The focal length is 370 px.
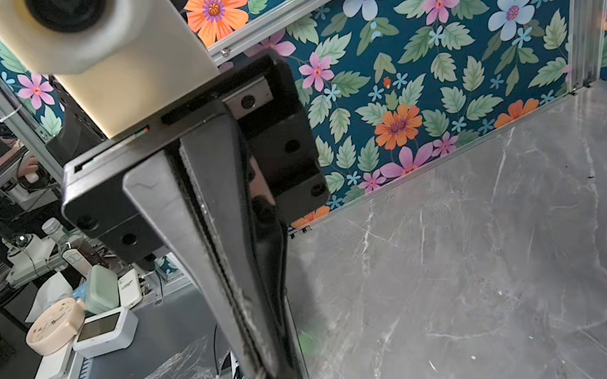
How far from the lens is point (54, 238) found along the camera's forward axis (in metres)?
0.900

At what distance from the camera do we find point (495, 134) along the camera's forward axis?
0.815 meters

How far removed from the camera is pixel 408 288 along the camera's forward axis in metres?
0.622

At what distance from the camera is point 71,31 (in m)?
0.084

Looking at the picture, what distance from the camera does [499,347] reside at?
51.1 cm

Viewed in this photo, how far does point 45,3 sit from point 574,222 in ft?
2.318

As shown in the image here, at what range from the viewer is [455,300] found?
1.899 feet

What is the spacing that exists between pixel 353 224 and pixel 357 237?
0.038m

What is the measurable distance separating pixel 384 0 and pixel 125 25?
2.289 feet

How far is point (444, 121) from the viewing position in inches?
33.86

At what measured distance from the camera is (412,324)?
0.574m

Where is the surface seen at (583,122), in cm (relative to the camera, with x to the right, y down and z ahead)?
(50.3, -11.1, 75.5)

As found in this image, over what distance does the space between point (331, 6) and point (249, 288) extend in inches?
26.31

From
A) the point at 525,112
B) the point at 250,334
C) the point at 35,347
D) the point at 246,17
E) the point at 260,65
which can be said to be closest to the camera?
the point at 250,334

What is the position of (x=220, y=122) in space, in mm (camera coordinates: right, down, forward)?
(-30, -22, 128)

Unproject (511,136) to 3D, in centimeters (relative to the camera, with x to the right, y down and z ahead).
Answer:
(40.2, -9.6, 79.6)

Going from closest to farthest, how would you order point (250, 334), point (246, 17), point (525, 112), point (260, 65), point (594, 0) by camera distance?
point (250, 334), point (260, 65), point (246, 17), point (594, 0), point (525, 112)

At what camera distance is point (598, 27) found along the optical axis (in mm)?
801

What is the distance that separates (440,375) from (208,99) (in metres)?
0.501

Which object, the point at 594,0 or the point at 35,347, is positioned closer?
the point at 35,347

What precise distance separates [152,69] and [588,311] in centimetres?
59.1

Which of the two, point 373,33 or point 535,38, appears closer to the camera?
point 373,33

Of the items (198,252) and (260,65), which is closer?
(198,252)
